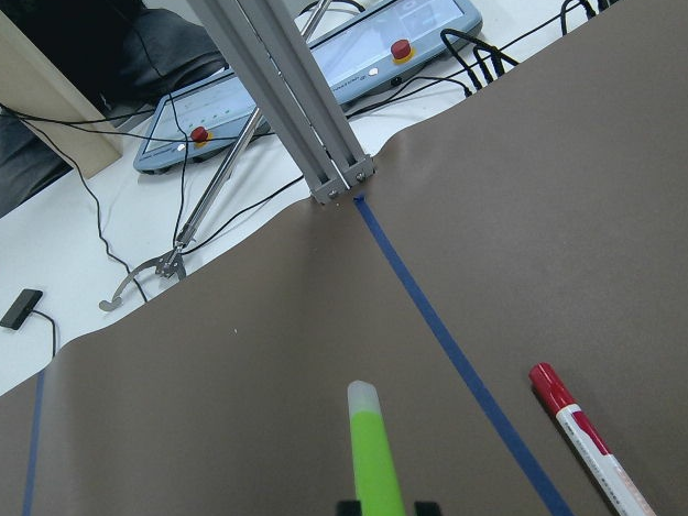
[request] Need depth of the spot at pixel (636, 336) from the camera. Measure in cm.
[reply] The spot at pixel (636, 336) sits about 32.1 cm away.
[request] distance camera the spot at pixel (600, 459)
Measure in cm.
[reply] Roughly 27.7 cm.
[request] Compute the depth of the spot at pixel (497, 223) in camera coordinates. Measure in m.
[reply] Close to 0.421 m.
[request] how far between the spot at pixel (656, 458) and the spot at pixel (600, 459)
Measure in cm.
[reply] I get 3.1 cm.
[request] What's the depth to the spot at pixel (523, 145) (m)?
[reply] The camera is 0.462 m from the spot at pixel (523, 145).
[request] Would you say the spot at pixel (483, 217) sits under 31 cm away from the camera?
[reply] No
